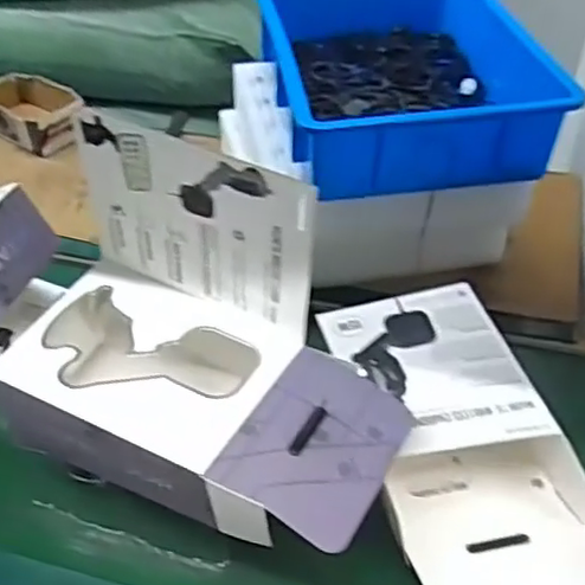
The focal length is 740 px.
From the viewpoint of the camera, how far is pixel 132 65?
190.3cm

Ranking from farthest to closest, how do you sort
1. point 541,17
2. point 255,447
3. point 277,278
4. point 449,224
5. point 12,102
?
point 541,17 → point 12,102 → point 449,224 → point 277,278 → point 255,447

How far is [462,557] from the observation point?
594 mm

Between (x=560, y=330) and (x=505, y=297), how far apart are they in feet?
0.28

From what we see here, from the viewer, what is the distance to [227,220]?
535mm

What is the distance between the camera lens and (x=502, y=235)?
2.966 feet

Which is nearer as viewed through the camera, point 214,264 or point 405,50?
point 214,264

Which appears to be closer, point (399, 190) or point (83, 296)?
point (83, 296)

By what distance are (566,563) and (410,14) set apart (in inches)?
31.05

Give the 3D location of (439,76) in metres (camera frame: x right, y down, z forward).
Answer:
(0.180, -0.264, 0.990)

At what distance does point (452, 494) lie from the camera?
654 millimetres

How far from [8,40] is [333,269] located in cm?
145.8

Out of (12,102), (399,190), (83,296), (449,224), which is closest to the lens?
(83,296)

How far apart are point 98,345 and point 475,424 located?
328 millimetres

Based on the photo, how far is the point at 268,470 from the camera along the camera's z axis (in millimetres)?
491

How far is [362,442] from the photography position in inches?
20.84

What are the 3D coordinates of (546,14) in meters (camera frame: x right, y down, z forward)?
(0.783, -0.853, 2.547)

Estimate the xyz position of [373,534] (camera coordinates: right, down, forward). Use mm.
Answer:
(68, 202, 608)

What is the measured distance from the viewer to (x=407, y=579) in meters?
0.58

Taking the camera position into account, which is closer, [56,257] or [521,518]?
[521,518]

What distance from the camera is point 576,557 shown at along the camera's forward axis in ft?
1.92

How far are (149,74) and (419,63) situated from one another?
41.06 inches

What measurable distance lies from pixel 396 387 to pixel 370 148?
9.49 inches
